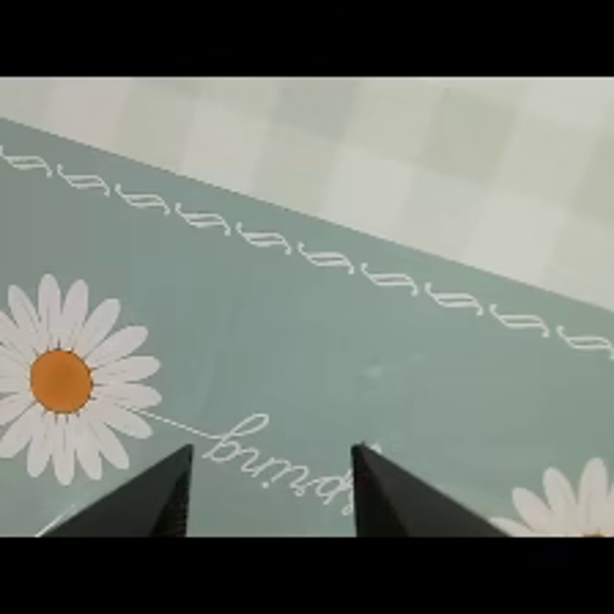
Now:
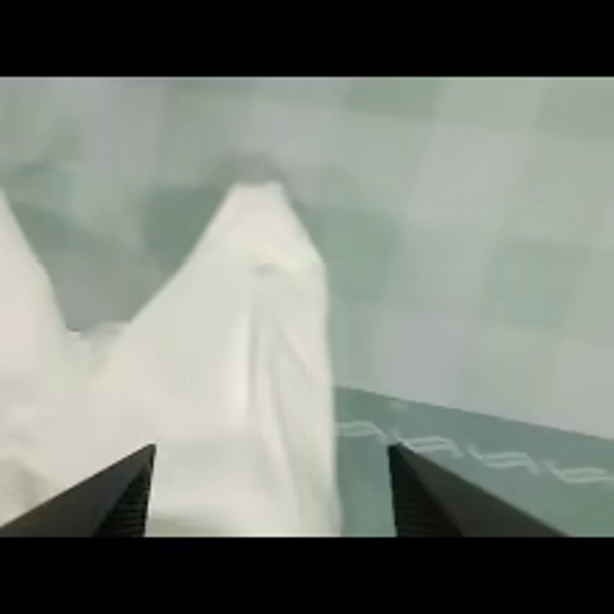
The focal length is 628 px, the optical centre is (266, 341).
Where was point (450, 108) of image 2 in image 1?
out of view
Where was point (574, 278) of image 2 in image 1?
out of view
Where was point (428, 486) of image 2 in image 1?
on the gripper
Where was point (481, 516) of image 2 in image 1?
on the gripper
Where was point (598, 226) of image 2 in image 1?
out of view
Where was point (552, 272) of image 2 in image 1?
out of view
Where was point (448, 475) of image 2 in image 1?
on the gripper
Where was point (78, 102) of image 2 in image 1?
out of view
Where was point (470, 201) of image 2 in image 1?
out of view
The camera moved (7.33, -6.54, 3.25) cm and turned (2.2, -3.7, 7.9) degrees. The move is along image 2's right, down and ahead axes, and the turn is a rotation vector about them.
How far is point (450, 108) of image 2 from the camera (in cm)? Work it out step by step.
Match in image 1: out of view, so can't triangulate
Depth by eye ~ 25.8 cm
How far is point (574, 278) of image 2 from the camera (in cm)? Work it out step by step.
Match in image 1: out of view, so can't triangulate
Depth by eye ~ 26.2 cm
